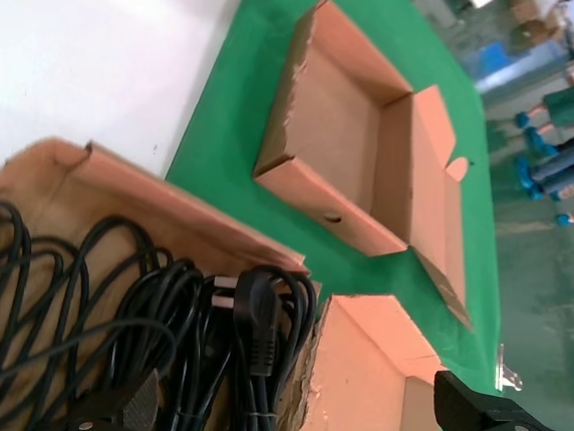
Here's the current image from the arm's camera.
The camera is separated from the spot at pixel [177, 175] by 32 cm.
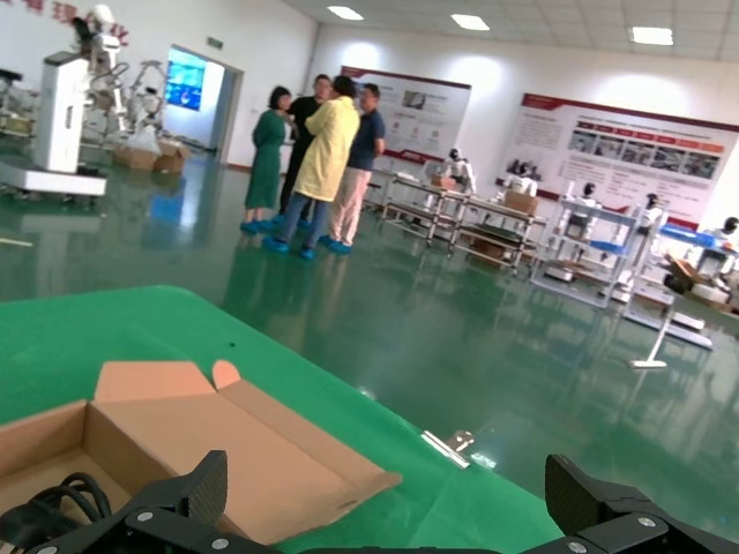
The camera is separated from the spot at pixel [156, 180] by 523 cm.
